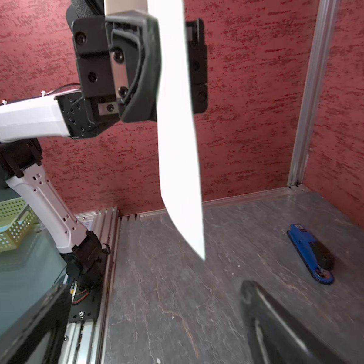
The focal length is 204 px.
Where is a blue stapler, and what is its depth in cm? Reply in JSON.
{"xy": [311, 252], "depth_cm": 49.0}
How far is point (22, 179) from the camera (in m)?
0.402
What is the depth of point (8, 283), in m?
0.605
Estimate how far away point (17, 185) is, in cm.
40.6
